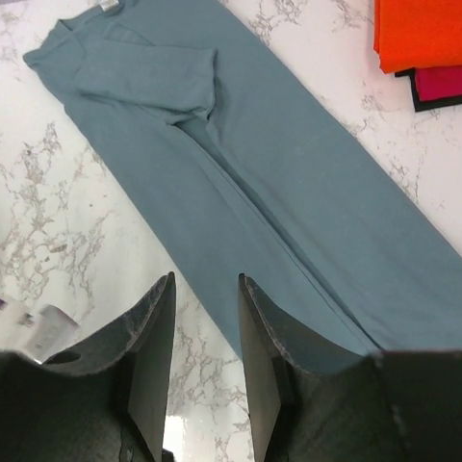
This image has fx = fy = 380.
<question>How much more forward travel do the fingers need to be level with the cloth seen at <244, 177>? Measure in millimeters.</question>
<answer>Approx. 257 millimeters.</answer>
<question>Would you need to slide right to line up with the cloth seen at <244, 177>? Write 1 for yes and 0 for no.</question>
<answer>1</answer>
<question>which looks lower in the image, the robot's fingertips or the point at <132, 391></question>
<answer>The point at <132, 391>.</answer>
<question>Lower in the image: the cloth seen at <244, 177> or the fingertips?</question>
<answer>The fingertips.</answer>
